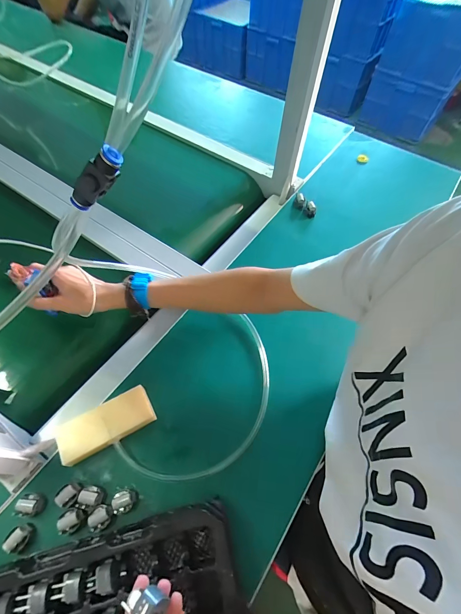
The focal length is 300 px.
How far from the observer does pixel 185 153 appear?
763 mm

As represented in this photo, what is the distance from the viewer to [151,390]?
0.444m

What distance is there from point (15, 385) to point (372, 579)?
0.547m

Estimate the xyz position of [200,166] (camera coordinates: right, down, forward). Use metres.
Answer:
(-0.077, -0.364, 0.763)

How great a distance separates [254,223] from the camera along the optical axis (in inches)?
25.86

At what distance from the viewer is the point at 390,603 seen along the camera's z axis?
215 mm

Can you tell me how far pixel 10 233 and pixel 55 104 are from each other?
63.5 cm

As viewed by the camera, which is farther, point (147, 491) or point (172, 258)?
point (172, 258)

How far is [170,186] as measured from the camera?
0.852 m

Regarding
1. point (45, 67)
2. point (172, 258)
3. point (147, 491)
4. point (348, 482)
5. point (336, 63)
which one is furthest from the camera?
point (336, 63)

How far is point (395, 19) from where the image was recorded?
50.11 inches

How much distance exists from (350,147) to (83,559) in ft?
3.094

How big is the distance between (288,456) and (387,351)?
220 mm

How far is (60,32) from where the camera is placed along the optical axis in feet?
3.729

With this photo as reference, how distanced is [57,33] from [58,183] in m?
0.947

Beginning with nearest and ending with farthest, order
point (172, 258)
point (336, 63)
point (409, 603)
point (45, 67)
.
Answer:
point (409, 603) < point (172, 258) < point (45, 67) < point (336, 63)

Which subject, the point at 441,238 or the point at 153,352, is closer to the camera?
the point at 441,238

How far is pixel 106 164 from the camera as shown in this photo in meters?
0.186

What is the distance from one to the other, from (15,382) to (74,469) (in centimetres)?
21.1

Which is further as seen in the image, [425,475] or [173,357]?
[173,357]

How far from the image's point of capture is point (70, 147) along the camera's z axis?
3.751ft

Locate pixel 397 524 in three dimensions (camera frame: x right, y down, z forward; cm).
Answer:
(13.4, 17.4, 23.7)

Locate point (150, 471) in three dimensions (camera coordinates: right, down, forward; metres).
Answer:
(-0.104, 0.214, 0.384)
